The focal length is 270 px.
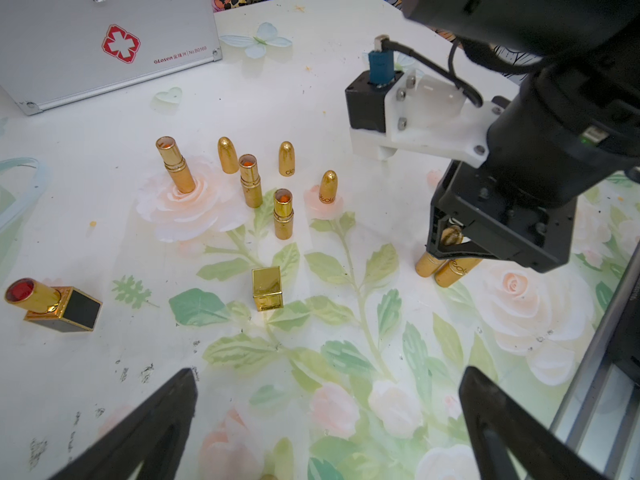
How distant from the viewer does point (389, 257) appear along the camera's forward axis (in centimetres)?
28.8

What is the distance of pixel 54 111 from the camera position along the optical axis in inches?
13.62

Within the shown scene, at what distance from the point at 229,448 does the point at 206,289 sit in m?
0.120

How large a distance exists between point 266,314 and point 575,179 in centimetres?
23.3

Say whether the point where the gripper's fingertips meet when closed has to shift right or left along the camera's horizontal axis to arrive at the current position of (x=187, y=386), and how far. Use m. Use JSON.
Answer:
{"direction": "left", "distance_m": 0.048}

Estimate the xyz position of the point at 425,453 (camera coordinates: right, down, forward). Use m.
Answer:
(0.083, 0.155, 0.210)

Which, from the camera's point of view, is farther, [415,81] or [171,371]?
[171,371]

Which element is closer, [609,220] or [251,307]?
[251,307]

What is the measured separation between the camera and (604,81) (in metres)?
0.101

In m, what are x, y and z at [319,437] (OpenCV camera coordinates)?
(0.000, 0.141, 0.210)

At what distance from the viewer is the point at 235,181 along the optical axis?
12.59 inches

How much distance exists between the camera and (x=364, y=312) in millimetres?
258

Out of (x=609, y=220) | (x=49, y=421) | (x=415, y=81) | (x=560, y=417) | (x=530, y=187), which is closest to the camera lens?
(x=530, y=187)

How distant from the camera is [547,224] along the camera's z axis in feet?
0.471

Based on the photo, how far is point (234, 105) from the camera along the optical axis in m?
0.382

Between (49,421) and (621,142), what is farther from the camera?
(49,421)

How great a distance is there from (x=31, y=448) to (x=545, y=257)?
0.344 m

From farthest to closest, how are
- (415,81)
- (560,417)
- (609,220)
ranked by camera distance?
(609,220) > (560,417) > (415,81)

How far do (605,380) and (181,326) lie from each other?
393mm

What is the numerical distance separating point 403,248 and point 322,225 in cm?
9.3

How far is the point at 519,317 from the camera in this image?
0.268 meters

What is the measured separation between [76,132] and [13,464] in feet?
1.018

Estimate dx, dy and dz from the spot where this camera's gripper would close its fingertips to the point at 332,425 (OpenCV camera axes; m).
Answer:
(0.006, 0.088, 0.118)

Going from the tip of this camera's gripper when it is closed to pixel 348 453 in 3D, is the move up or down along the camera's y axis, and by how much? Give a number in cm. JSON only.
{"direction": "down", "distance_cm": 10.3}

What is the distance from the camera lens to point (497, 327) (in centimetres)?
26.2

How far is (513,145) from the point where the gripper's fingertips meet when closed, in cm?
14.3

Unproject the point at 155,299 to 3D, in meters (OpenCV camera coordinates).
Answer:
(-0.146, 0.050, 0.249)
